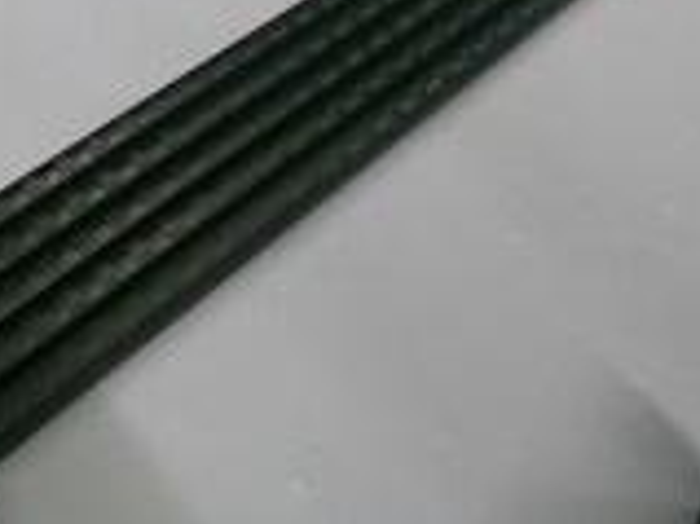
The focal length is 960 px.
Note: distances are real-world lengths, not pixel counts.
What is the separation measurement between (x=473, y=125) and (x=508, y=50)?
0.048ft

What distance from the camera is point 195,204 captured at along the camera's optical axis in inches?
4.59

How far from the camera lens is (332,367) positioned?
0.11 meters

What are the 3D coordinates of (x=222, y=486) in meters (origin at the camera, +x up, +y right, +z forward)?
(-0.024, -0.014, 0.101)

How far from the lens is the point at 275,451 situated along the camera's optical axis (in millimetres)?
104

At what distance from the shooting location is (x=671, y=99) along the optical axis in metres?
0.14

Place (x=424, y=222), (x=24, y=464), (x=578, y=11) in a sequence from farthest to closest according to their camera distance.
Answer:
1. (x=578, y=11)
2. (x=424, y=222)
3. (x=24, y=464)

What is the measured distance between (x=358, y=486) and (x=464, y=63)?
5.9 cm

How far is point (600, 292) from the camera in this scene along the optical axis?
11.8 centimetres

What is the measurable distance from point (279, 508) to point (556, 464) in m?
0.03

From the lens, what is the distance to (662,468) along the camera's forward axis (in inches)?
4.17

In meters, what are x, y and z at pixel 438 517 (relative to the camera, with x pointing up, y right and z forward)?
(-0.027, 0.009, 0.101)

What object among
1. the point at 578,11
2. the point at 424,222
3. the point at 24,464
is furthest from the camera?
the point at 578,11

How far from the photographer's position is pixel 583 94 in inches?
5.30

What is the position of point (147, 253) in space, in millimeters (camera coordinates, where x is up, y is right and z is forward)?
(1, -24, 112)

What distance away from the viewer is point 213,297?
11.4 cm

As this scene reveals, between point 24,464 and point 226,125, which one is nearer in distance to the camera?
point 24,464

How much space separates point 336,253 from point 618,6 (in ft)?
0.20

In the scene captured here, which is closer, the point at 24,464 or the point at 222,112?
the point at 24,464

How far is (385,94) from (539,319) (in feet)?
0.12

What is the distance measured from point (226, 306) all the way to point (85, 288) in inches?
0.66

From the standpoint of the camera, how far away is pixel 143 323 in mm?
107
